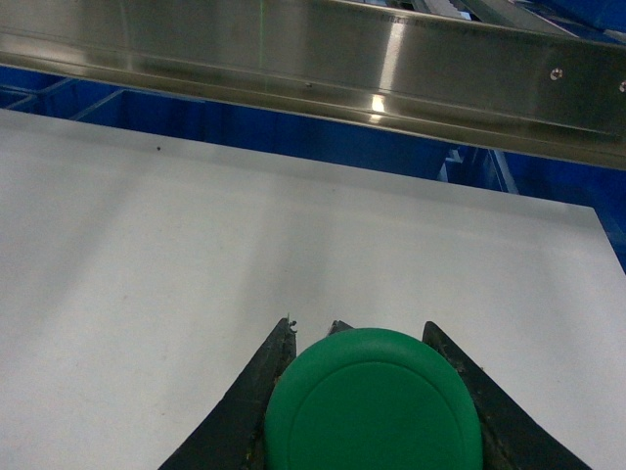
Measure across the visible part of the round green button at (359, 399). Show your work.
Real span ≈ 3.5 cm
Edge pixels: (270, 399), (470, 399)
Span in the image = 470 − 270 = 200 px
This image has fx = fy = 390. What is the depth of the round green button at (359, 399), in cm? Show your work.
Distance from the camera = focal length × real span ÷ span in the image = 390 × 3.5 ÷ 200 = 6.8 cm
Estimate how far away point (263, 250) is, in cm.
35.9
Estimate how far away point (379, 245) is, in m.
0.378
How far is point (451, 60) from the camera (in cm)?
32.6
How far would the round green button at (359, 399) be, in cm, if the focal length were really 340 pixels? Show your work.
Distance from the camera = focal length × real span ÷ span in the image = 340 × 3.5 ÷ 200 = 6.0 cm
